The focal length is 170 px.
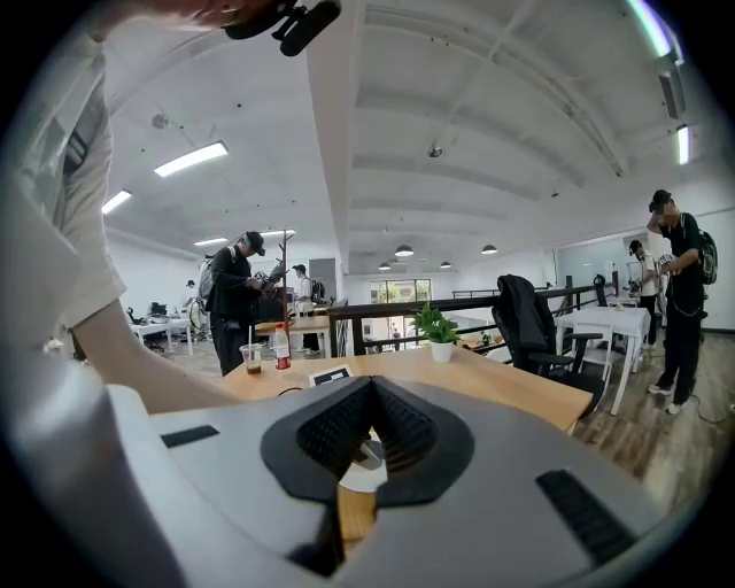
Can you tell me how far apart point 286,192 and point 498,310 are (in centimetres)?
471.2

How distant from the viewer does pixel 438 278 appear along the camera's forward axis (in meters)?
7.157

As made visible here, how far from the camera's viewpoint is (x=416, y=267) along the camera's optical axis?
23.331 ft

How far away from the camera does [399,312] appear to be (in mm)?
1073

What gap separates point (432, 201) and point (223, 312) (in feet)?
16.694

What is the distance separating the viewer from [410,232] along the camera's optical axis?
6.247 meters

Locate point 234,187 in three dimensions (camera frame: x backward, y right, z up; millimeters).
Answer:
(-3064, -3140, 2436)

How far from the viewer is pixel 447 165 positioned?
2.945 m

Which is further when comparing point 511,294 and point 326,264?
point 326,264

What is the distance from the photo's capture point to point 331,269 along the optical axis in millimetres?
5748

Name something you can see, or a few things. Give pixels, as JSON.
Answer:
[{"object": "plate", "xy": [363, 474]}]

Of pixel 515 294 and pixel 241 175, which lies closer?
pixel 515 294

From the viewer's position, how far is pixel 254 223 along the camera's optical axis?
4987 mm

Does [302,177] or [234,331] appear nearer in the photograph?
[234,331]

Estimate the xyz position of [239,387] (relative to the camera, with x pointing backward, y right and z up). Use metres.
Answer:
(-0.519, -0.496, -0.362)

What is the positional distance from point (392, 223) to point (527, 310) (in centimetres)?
516.4

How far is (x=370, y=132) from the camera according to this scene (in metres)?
2.211

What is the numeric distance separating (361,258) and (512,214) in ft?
19.249
